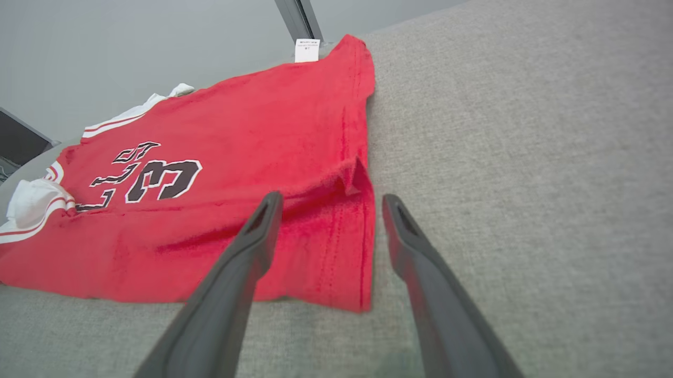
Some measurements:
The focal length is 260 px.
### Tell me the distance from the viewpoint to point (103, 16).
520 mm.

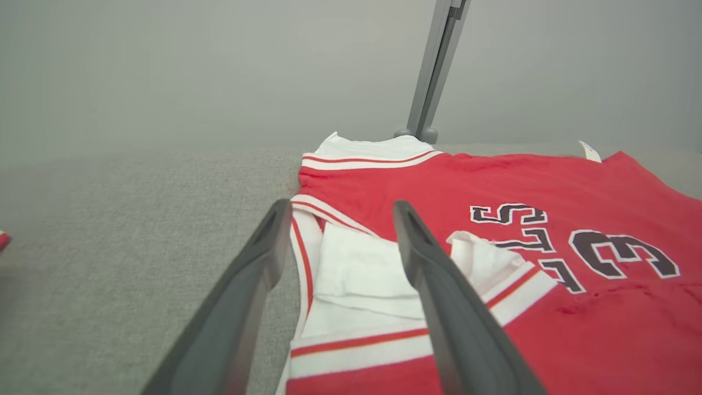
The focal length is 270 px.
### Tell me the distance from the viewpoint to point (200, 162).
283 mm.

